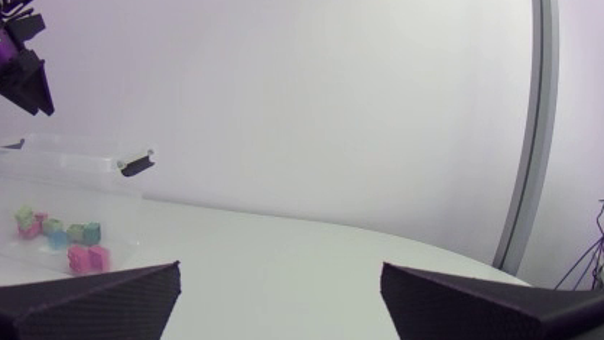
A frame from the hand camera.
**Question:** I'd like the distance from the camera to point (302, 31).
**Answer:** 73.4 centimeters

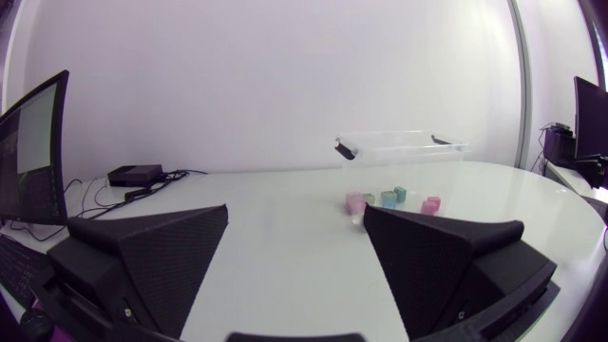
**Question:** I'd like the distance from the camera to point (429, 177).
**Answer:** 36.9 centimeters

